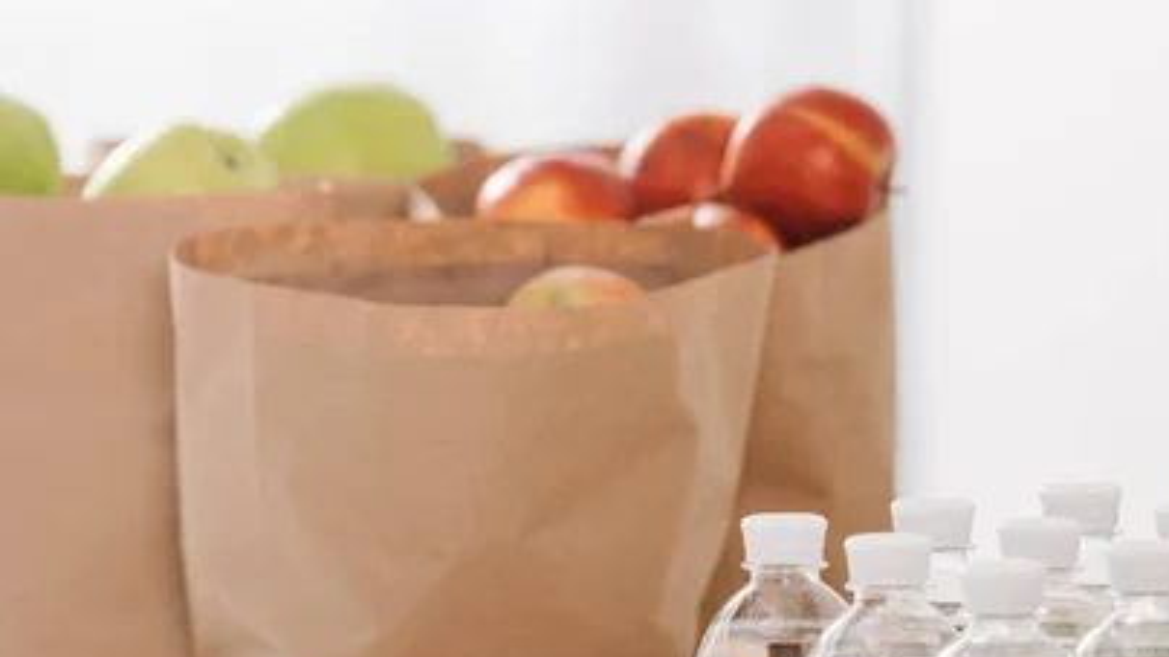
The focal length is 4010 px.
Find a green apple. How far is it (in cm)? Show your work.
Position in the image: (354, 134)
Edges: (261, 131), (444, 137)
Apparent size = √((444 − 261)² + (137 − 131)²) = 183 px
True size ≈ 8.9 cm
Depth = focal length × true size ÷ apparent size = 4010 × 8.9 ÷ 183 = 195.0 cm
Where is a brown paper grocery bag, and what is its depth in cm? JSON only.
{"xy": [452, 606], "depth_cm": 163.2}
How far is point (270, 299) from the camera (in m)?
1.622
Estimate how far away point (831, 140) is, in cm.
178.5
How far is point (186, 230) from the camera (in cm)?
170.3
